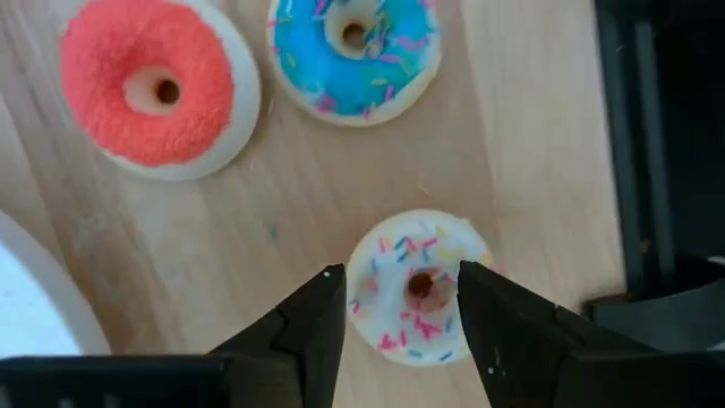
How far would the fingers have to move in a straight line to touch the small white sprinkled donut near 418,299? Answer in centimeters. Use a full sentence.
Distance from the claw tips to the small white sprinkled donut near 418,299 is estimated at 1.3 cm.

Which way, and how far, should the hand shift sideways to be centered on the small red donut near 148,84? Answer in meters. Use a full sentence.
The left/right gap between the gripper fingers and the small red donut near 148,84 measures 0.069 m to the left.

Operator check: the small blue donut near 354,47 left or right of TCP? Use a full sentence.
Relative to the gripper, the small blue donut near 354,47 is on the left.

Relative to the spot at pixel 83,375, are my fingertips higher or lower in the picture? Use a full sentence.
In the picture, the fingertips appear higher than the spot at pixel 83,375.

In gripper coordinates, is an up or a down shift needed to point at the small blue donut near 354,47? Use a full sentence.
In the end effector's frame, pointing straight at the small blue donut near 354,47 requires the gripper to move up.

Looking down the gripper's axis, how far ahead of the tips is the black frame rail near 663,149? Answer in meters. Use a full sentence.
Looking down the gripper's axis, the fingertips are behind the black frame rail near 663,149 by 0.031 m.

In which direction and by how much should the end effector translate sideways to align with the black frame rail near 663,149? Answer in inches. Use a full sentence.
Measured sideways from the fingers, the position of the black frame rail near 663,149 is 3.7 in to the right.

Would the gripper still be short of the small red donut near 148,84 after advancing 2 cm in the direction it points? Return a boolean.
false

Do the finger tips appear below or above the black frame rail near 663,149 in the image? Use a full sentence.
In the image, the finger tips are below the black frame rail near 663,149.

